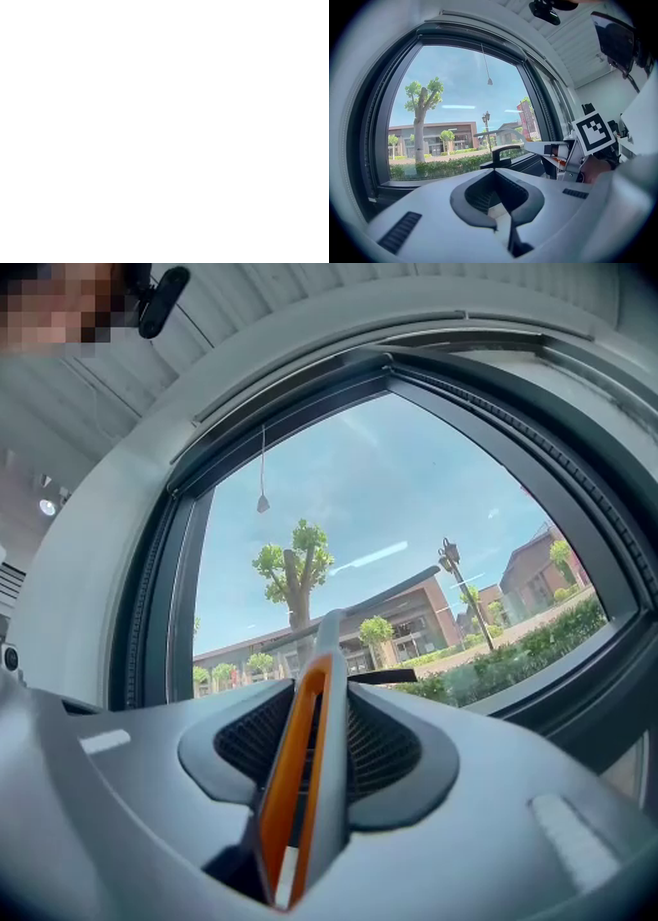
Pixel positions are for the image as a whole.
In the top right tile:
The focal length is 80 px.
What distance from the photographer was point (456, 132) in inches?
11.22

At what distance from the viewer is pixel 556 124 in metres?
0.422

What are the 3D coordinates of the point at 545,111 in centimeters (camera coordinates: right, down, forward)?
(34.2, -13.0, 44.6)

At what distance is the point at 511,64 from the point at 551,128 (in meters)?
0.643

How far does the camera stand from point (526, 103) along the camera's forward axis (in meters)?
0.523

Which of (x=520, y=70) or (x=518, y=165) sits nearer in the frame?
(x=518, y=165)

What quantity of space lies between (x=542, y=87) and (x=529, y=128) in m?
0.320

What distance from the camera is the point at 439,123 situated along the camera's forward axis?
10.12 inches

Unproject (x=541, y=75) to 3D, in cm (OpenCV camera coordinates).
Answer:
(103.4, -119.3, 127.9)

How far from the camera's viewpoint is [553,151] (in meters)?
0.134

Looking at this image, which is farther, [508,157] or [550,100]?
[550,100]

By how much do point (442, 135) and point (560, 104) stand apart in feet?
7.761

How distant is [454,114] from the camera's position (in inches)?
11.37

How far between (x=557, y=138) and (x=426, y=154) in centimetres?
68.1

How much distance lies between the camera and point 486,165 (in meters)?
0.236

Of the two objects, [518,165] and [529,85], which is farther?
[529,85]

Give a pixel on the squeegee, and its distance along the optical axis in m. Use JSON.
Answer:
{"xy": [542, 148], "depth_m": 0.153}

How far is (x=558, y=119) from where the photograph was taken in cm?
43.2
